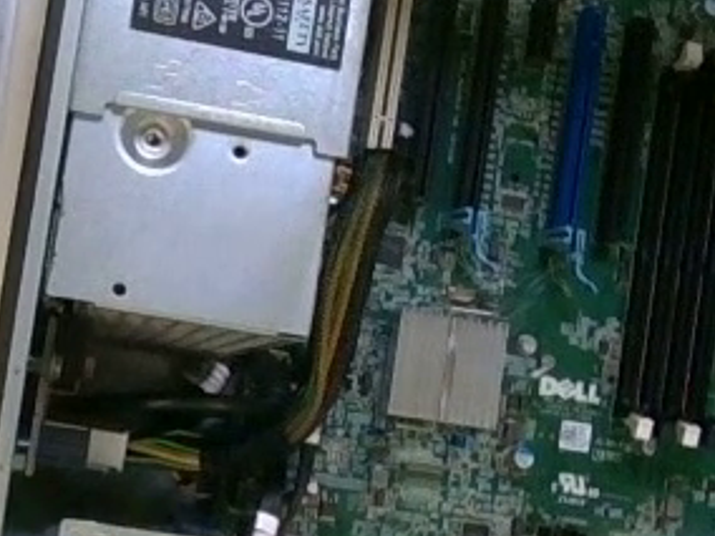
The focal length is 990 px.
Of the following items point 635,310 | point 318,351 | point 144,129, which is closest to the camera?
point 144,129

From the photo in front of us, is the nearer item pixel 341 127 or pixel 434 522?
pixel 341 127

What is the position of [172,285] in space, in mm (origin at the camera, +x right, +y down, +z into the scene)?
(-42, 4, 225)

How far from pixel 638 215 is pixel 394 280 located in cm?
10.5

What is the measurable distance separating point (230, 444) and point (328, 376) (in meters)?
0.037

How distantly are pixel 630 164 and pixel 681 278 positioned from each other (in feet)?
0.163

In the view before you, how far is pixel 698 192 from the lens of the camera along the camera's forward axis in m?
0.429

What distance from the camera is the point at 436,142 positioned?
40.3 cm

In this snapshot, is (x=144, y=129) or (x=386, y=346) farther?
(x=386, y=346)

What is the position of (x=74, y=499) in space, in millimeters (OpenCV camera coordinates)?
(-78, 64, 263)

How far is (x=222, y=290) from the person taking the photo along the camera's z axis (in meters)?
0.228

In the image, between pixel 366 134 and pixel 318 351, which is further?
pixel 366 134

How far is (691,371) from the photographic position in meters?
0.418

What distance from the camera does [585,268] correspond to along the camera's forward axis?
414mm

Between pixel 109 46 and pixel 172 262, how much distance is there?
0.166 ft

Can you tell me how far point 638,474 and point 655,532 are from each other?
25 mm

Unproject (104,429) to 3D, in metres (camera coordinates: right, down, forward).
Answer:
(-0.074, 0.047, 0.281)

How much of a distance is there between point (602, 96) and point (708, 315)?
3.84 inches

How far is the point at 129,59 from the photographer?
0.742 feet

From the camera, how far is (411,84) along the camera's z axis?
1.317ft

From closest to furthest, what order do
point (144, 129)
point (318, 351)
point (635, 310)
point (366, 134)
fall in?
point (144, 129), point (318, 351), point (366, 134), point (635, 310)

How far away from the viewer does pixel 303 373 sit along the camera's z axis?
1.017 feet

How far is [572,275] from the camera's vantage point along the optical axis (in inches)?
16.24
